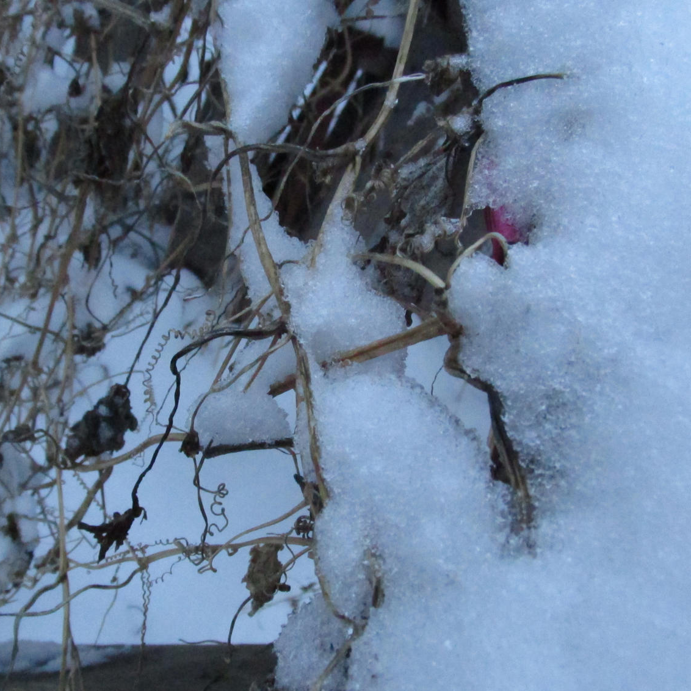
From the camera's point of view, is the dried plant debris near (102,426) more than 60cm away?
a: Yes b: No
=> b
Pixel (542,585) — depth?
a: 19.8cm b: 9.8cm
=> a
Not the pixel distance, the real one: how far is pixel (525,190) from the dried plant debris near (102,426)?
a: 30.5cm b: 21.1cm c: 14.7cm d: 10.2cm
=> b
